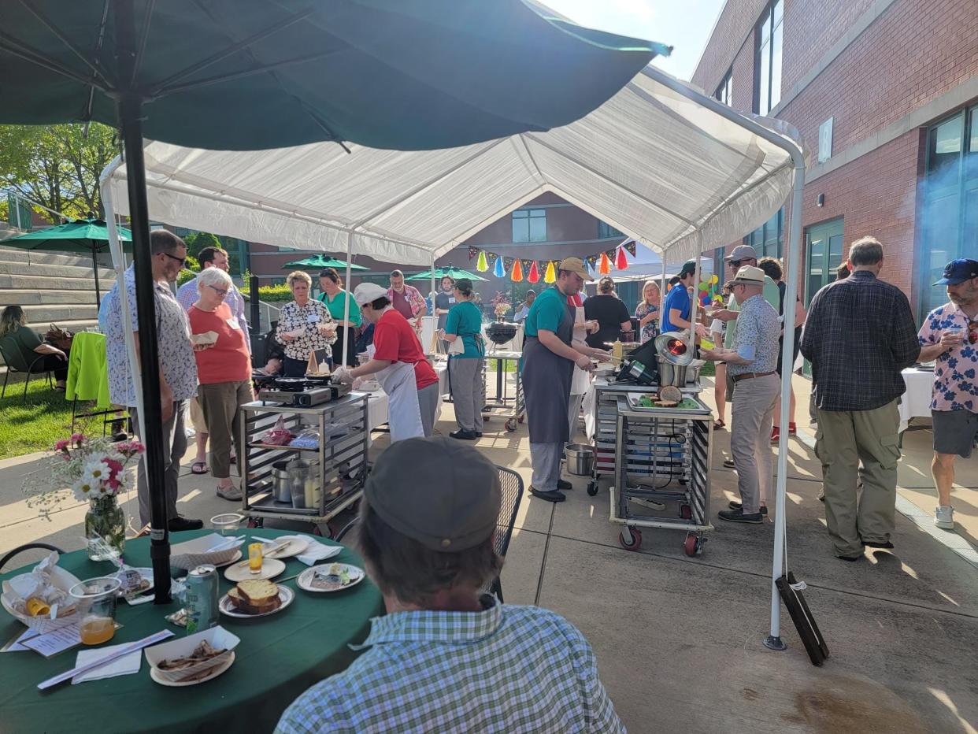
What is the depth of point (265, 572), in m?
2.22
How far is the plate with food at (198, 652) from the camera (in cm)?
163.8
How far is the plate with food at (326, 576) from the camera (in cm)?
215.2
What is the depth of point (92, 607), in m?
1.82
